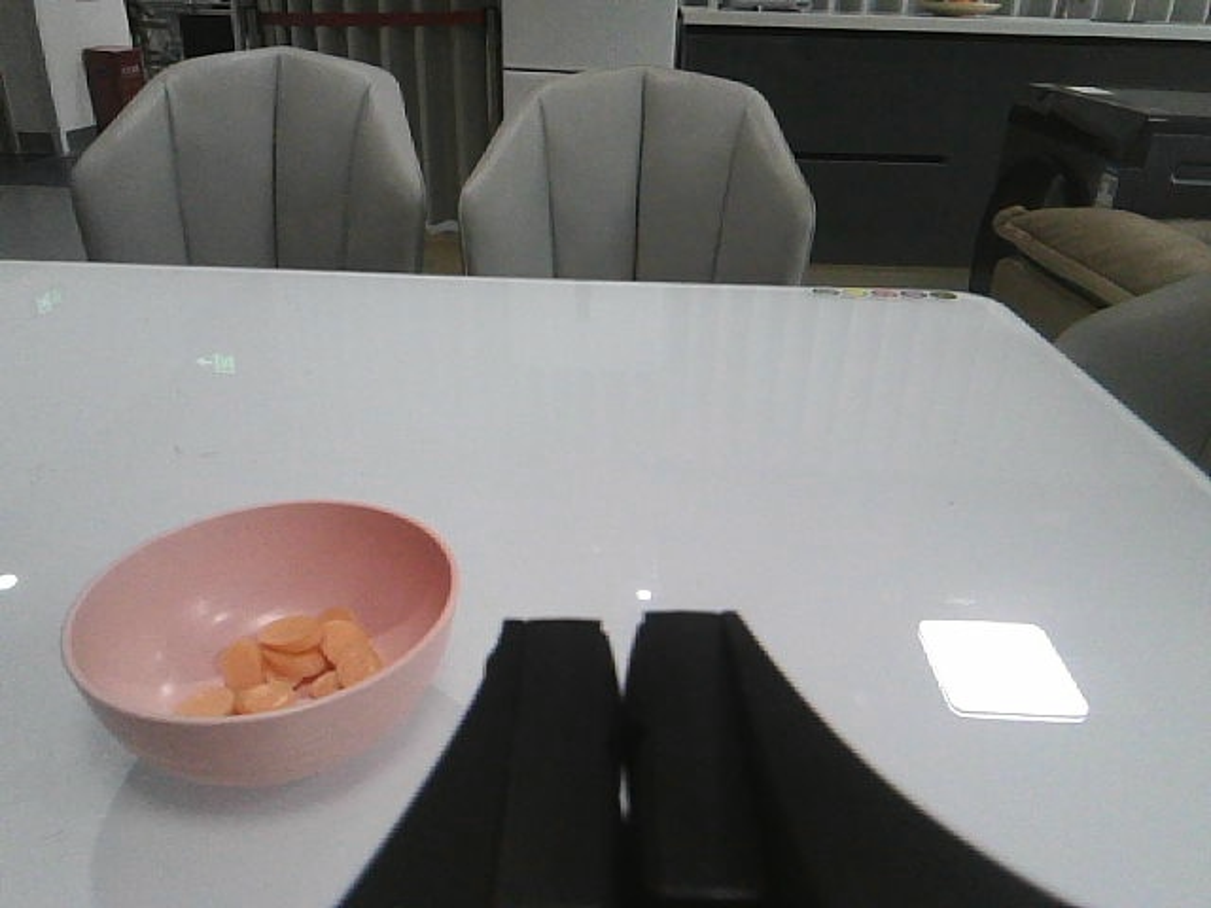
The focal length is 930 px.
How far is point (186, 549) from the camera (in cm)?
36.8
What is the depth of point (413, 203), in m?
1.262
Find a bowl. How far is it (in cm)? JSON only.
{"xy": [148, 628], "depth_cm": 34.8}
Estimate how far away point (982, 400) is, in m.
0.670
